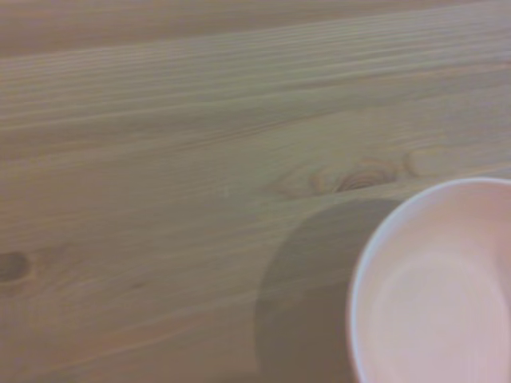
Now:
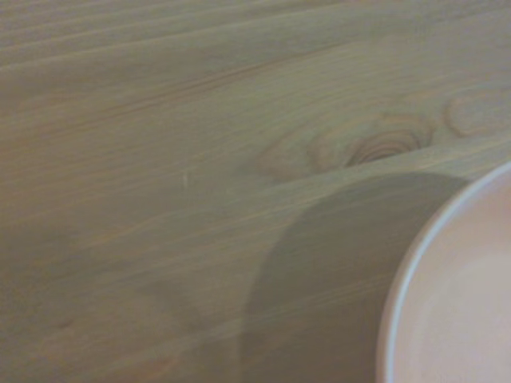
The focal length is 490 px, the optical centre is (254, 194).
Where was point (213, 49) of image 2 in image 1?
[248, 109]
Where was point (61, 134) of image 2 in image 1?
[144, 158]
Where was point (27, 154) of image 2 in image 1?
[120, 170]
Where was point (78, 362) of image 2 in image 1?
[146, 310]
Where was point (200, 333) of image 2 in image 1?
[230, 298]
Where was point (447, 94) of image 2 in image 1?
[408, 148]
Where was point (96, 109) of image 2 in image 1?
[167, 143]
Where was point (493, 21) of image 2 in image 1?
[442, 101]
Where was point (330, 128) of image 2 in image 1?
[326, 166]
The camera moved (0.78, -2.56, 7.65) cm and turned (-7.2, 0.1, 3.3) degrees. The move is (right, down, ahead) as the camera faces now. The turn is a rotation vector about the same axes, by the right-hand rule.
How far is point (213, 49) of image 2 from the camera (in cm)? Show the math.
Same point in image 1: (248, 109)
Lens distortion: small
With the camera's turn undone = (248, 109) rotated by (7.2, -0.1, -3.3) degrees = (240, 44)
Disparity in x = 240 - 213 = 27 px
Pixels from centre = 240 - 254 = -14 px
Depth = (focal length × move right - pixels from centre × move ahead) / disparity = (490 × 0.78 - (-14) × 7.65) / 27 = (382.2 - (-107.1)) / 27 = 489.3 / 27 = 18.1 cm
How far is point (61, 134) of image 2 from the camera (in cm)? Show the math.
Same point in image 1: (144, 158)
Lens distortion: small
With the camera's turn undone = (144, 158) rotated by (7.2, -0.1, -3.3) degrees = (138, 102)
Disparity in x = 138 - 61 = 77 px
Pixels from centre = 138 - 254 = -116 px
Depth = (focal length × move right - pixels from centre × move ahead) / disparity = (490 × 0.78 - (-116) × 7.65) / 77 = (382.2 - (-887.4)) / 77 = 1269.6 / 77 = 16.5 cm
